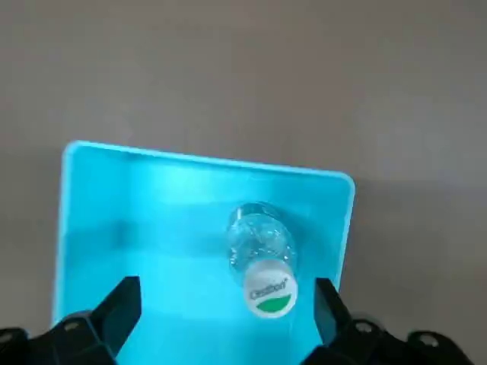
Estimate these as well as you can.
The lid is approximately 3.1 centimetres in width.
